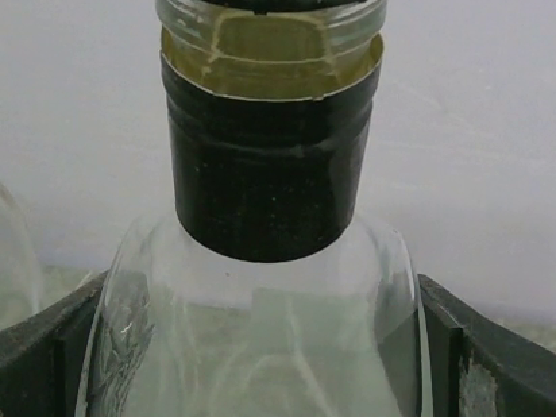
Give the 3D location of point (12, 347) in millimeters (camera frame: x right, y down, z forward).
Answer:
(-43, 23, 96)

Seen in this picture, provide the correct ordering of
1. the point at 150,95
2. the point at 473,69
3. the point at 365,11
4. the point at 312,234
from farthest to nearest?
the point at 150,95 → the point at 473,69 → the point at 312,234 → the point at 365,11

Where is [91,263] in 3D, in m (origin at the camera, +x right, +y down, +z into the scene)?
(-0.116, 0.034, 0.366)

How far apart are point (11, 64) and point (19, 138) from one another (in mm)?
44

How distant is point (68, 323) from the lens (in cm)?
10.8

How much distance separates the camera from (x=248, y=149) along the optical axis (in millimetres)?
96

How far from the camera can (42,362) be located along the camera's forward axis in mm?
96

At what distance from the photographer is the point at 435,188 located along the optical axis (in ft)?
0.997

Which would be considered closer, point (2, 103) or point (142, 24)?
point (142, 24)

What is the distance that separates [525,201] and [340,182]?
231mm

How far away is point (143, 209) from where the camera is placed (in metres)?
0.334

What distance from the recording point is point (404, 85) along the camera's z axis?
0.268 m

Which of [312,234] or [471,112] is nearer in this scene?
[312,234]

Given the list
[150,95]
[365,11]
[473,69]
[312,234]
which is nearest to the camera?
[365,11]

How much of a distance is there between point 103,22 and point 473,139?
18.0 cm

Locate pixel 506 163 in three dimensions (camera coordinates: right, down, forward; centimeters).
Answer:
(11.4, -2.2, 29.0)

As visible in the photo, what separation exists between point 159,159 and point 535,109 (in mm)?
187

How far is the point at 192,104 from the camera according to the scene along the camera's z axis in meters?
0.095

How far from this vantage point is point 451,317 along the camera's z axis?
10.7cm

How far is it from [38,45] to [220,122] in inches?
8.46

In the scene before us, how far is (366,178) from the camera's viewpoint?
0.305 m

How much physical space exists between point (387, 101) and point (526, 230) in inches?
4.46

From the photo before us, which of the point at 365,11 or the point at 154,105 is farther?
the point at 154,105
